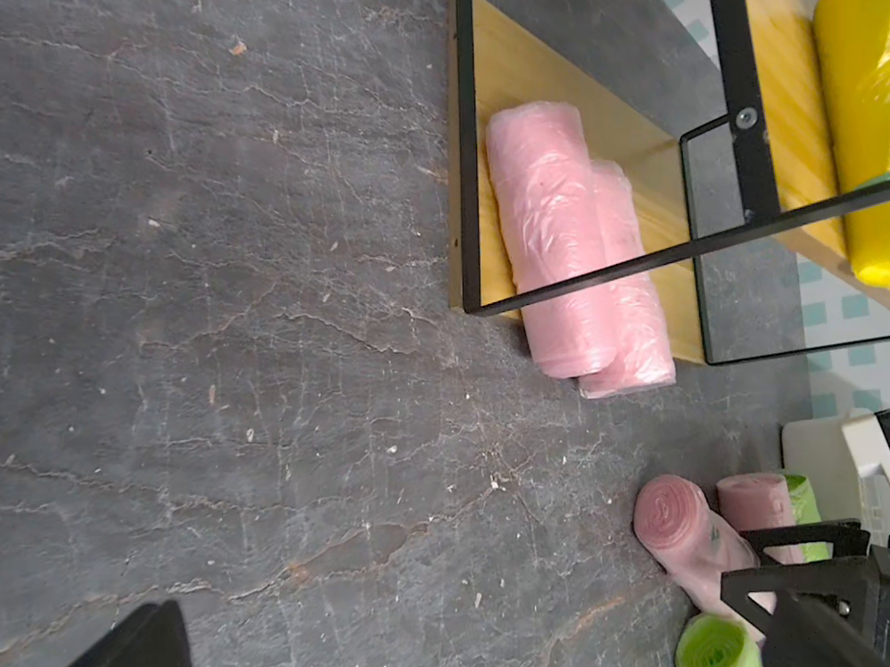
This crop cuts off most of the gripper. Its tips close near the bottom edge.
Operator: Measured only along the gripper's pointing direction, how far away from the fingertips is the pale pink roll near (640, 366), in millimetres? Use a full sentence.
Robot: Measured along the approach axis, the fingertips are short of the pale pink roll near (640, 366) by 236 millimetres.
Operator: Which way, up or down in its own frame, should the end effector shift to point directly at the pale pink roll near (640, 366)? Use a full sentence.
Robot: For pointing at the pale pink roll near (640, 366), the required vertical shift in the gripper frame is down.
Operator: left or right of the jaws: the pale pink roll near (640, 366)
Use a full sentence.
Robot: In this image, the pale pink roll near (640, 366) sits on the gripper's right.
